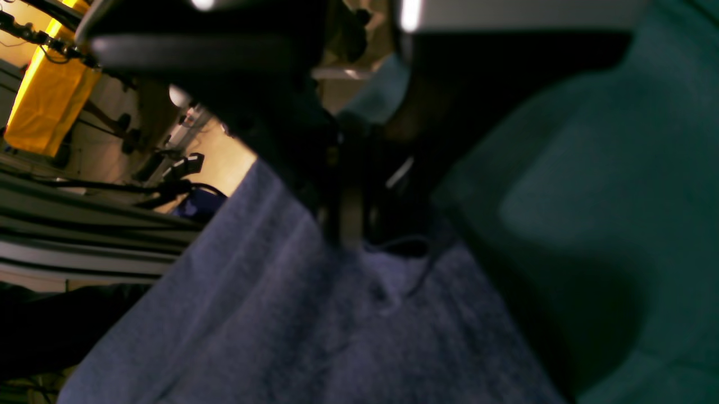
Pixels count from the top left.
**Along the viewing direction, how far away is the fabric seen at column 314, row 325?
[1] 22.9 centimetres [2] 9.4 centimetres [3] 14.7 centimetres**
3

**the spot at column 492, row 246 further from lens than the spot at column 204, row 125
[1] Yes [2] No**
2

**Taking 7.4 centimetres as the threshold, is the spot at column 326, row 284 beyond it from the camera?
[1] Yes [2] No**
1

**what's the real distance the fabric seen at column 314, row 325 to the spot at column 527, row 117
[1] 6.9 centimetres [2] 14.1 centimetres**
2

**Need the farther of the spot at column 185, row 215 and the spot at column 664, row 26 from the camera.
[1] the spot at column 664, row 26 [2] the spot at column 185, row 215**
2

